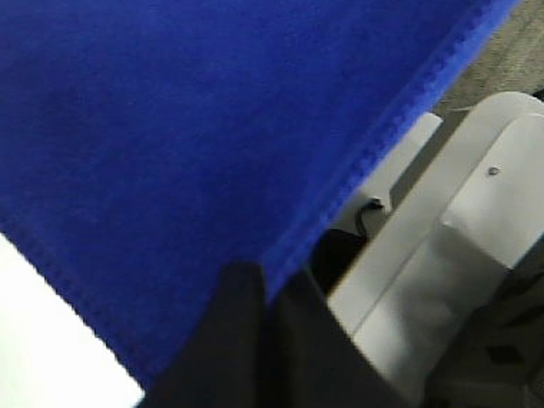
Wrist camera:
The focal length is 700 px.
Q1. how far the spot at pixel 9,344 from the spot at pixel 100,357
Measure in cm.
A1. approx. 4.3 cm

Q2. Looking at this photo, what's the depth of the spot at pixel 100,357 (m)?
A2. approx. 0.353 m

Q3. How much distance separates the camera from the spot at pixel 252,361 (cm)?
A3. approx. 9.0 cm

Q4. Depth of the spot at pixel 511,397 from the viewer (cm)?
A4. approx. 40.8 cm

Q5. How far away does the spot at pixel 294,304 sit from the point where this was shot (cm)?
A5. approx. 10.3 cm

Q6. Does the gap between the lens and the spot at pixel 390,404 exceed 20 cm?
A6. no

